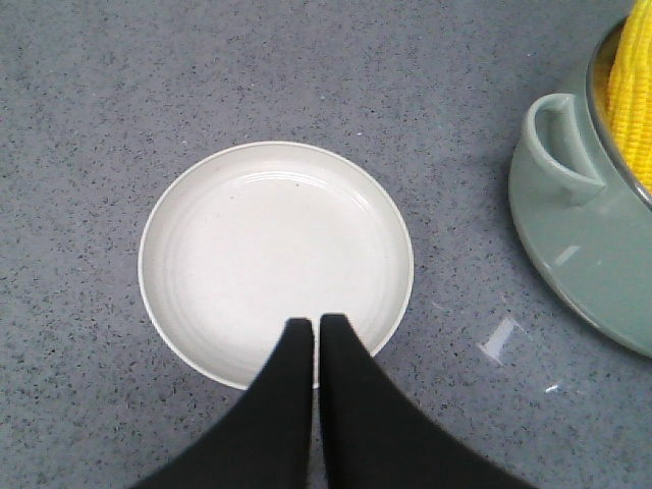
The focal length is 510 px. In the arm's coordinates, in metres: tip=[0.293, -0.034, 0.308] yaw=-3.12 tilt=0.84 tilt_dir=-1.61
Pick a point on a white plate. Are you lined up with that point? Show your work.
White plate: at (276, 260)
Spot straight below the gripper: (279, 428)
Gap right in the picture ~ -0.007 m
Gap up in the picture ~ 0.115 m
Picture right, in the arm's axes = (cos(yaw), sin(yaw)) = (cos(-3.12), sin(-3.12)) = (-1.000, -0.022)
Picture up, in the arm's axes = (-sin(yaw), cos(yaw)) = (0.022, -1.000)
Move = gap right * picture right + gap up * picture up = -0.007 * (-1.000, -0.022) + 0.115 * (0.022, -1.000) = (0.010, -0.115) m
Target = tip + move = (0.293, -0.034) + (0.010, -0.115) = (0.303, -0.149) m
Distance to move = sqrt(0.010**2 + (-0.115)**2) = 0.115 m
Lined up (within 0.02 m)? 0.115 >= 0.02, so no
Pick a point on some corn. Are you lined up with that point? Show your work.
Corn: at (634, 92)
Spot straight below the gripper: (279, 428)
Gap right in the picture ~ 0.209 m
Gap up in the picture ~ 0.189 m
Picture right, in the arm's axes = (cos(yaw), sin(yaw)) = (cos(-3.12), sin(-3.12)) = (-1.000, -0.022)
Picture up, in the arm's axes = (-sin(yaw), cos(yaw)) = (0.022, -1.000)
Move = gap right * picture right + gap up * picture up = 0.209 * (-1.000, -0.022) + 0.189 * (0.022, -1.000) = (-0.205, -0.194) m
Target = tip + move = (0.293, -0.034) + (-0.205, -0.194) = (0.088, -0.228) m
Distance to move = sqrt((-0.205)**2 + (-0.194)**2) = 0.282 m
Lined up (within 0.02 m)? 0.282 >= 0.02, so no
